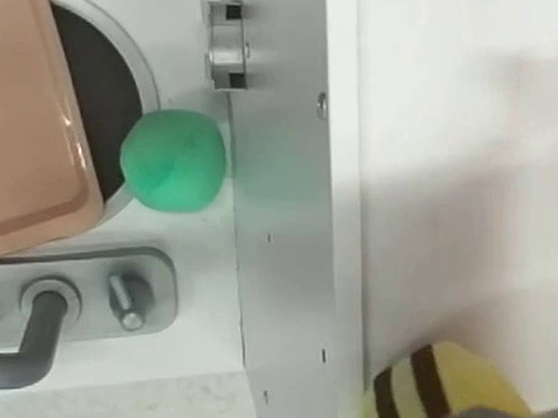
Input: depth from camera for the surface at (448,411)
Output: The surface at (448,411) sits about 24.0 centimeters away.
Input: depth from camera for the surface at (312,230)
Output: The surface at (312,230) sits about 30.9 centimeters away.
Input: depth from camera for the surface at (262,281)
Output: The surface at (262,281) sits about 49.6 centimeters away.
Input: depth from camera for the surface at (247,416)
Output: The surface at (247,416) sits about 116.9 centimeters away.
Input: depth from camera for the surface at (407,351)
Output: The surface at (407,351) sits about 28.5 centimeters away.
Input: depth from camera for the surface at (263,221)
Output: The surface at (263,221) sits about 47.3 centimeters away.
